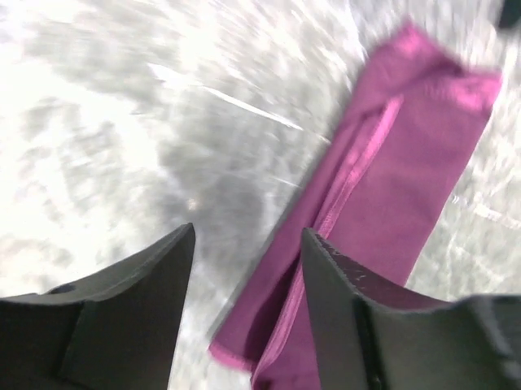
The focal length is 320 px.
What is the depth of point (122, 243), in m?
0.194
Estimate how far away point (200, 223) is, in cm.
20.0
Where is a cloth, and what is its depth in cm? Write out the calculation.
Pixel: (375, 195)
Edges: (304, 190), (418, 253)
Span in the image = √((418 − 304)² + (253 − 190)²) = 130 px
Actual span ≈ 8.6 cm
Distance = focal length × actual span ÷ span in the image = 320 × 8.6 ÷ 130 = 21.2 cm
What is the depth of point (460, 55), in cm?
22.3
